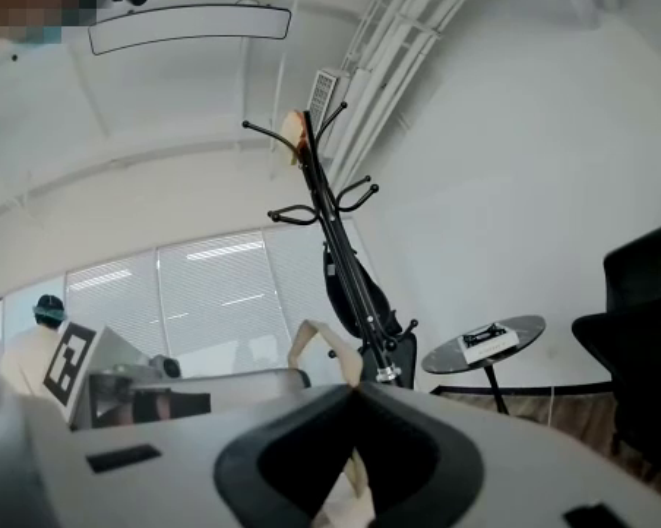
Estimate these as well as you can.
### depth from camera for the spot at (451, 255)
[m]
1.81 m.

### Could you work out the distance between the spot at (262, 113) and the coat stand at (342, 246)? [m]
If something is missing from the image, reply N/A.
2.53 m.

